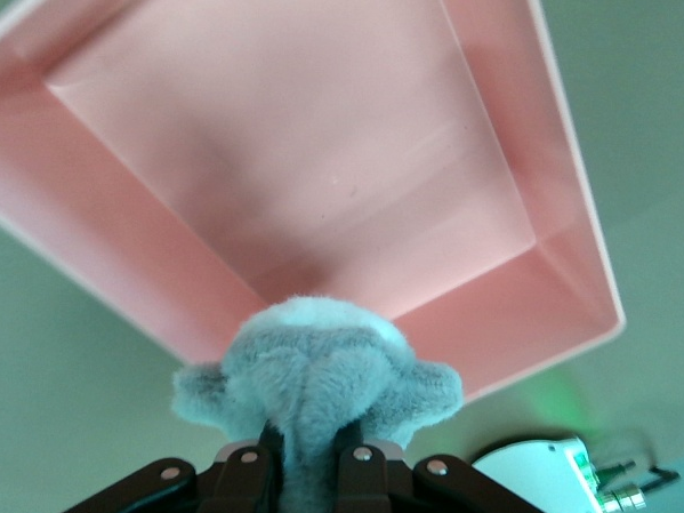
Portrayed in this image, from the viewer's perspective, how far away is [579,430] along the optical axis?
0.557 metres

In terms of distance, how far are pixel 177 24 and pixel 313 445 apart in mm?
233

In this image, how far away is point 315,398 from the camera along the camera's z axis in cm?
13.1

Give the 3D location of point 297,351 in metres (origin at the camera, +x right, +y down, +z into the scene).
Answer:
(-0.015, 0.031, 0.145)

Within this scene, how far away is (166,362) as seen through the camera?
0.397m

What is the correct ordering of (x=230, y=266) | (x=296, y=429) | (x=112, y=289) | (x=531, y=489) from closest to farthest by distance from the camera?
(x=296, y=429) → (x=112, y=289) → (x=230, y=266) → (x=531, y=489)

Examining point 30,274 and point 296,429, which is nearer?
point 296,429

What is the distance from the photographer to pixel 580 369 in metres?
0.481

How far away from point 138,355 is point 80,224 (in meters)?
0.191

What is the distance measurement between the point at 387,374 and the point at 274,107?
0.196 m

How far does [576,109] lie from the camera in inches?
11.86

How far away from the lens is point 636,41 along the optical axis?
279mm

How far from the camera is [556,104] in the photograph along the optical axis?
197mm

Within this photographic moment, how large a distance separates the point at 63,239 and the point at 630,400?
0.610 m

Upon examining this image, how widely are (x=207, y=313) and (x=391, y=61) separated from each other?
0.654 ft

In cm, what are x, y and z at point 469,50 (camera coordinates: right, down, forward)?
(7.6, -12.2, 26.0)

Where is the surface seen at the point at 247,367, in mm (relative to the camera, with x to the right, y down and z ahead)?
(-32, 37, 147)

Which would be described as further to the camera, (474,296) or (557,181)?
(474,296)

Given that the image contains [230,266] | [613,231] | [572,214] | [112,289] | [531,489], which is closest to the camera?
[112,289]

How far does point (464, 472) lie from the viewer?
0.352ft

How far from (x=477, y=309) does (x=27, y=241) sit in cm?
30.6

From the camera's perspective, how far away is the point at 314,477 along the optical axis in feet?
0.394

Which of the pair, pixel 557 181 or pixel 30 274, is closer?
pixel 557 181
